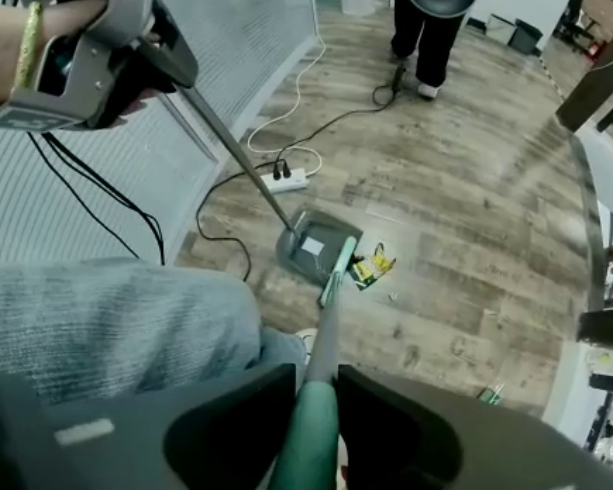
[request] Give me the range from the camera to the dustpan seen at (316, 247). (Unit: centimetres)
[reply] 77.9
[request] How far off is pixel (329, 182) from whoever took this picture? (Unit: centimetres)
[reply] 86.2
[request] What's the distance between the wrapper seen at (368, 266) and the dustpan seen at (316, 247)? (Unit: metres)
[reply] 0.202
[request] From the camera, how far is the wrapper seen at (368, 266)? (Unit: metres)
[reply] 0.725
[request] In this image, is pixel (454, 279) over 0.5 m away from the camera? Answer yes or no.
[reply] yes
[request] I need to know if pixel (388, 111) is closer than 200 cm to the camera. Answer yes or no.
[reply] yes
